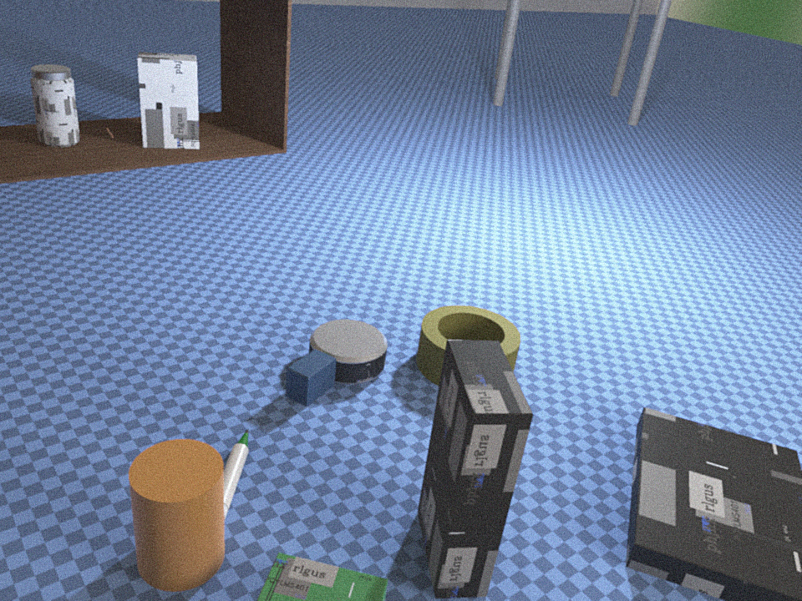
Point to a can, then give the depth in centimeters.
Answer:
(352, 349), 74.4 centimeters

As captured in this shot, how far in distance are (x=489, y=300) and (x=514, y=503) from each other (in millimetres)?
375

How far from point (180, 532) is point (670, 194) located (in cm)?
125.4

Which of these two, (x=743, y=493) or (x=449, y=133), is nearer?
(x=743, y=493)

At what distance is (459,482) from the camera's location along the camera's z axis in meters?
0.47

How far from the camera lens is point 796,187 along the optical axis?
1.60 meters

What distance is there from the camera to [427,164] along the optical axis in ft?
4.71

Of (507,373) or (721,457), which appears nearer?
(507,373)

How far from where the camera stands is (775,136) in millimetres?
2034

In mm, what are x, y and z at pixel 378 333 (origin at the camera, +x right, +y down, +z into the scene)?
(-25, 37, 778)

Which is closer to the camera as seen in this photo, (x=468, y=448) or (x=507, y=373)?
(x=468, y=448)

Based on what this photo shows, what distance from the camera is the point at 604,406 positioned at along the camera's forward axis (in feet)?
2.52

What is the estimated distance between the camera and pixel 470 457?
458 millimetres

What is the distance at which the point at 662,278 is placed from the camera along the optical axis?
42.44 inches

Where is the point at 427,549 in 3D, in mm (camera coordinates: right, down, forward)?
(21, 198, 556)

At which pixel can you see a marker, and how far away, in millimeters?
(234, 469), 600 millimeters

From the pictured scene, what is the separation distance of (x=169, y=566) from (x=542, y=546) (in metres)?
0.29

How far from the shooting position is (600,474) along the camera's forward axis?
0.67 metres

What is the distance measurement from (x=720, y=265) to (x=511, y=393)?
83.0 centimetres
